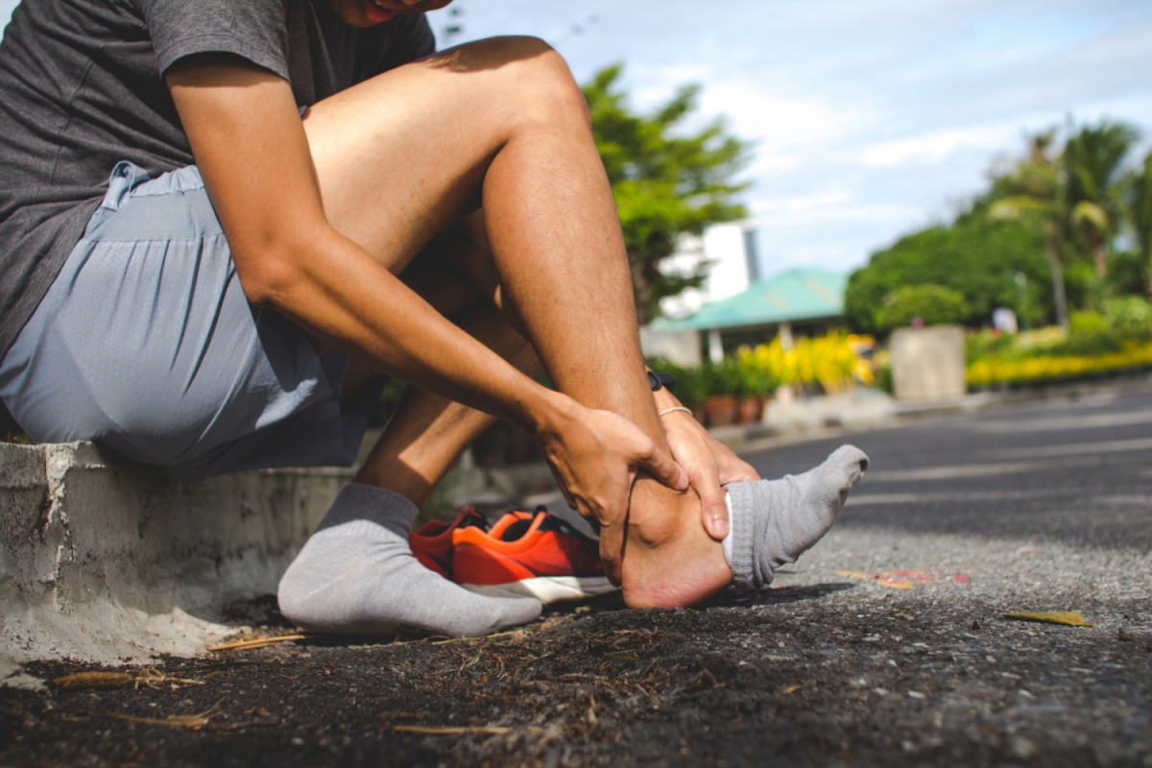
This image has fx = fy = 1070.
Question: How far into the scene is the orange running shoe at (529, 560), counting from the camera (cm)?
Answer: 115.1 centimeters

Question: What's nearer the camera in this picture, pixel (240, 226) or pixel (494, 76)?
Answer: pixel (240, 226)

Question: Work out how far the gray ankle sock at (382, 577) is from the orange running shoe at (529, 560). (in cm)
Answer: 16.8 centimeters

